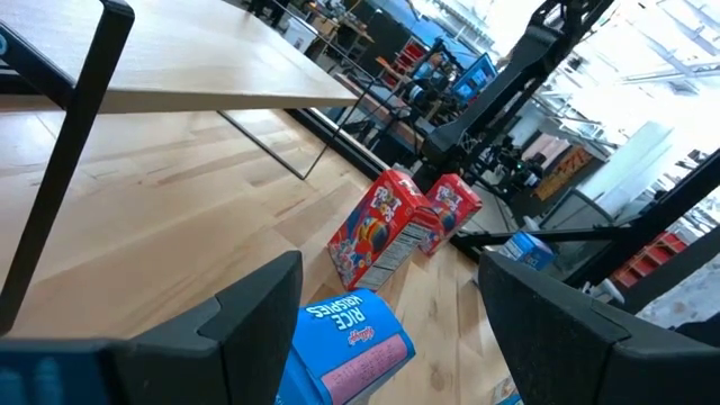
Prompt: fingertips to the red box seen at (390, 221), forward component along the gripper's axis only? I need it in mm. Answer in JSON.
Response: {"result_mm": 250}

